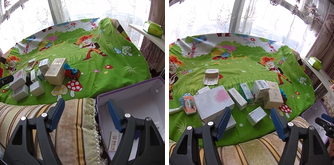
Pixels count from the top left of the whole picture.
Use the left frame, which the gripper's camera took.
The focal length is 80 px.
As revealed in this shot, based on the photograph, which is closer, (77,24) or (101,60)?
(101,60)

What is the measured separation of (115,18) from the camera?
0.469 meters

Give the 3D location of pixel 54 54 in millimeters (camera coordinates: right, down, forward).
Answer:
(-164, -159, 416)

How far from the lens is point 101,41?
377mm

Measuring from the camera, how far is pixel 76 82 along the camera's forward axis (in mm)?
273

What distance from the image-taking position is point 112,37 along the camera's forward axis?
1.140ft

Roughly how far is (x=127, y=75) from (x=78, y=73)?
0.178 metres

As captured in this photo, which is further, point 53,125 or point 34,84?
point 34,84

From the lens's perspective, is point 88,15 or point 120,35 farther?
point 88,15

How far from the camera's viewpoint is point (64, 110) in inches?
6.13

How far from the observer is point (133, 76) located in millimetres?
237

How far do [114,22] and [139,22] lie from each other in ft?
1.649

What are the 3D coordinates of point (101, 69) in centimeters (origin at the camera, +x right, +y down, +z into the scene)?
(7.3, -5.1, 29.0)

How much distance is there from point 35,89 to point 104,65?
27.9 centimetres

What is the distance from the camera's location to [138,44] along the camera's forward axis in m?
0.697

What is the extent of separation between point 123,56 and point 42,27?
0.713m

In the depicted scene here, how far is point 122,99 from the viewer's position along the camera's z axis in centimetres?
29.2
